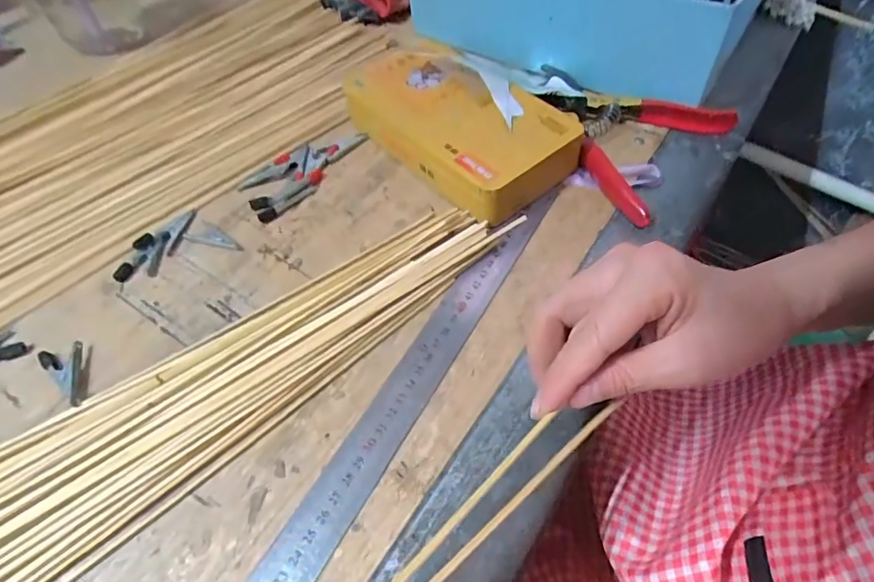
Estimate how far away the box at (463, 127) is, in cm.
40.4
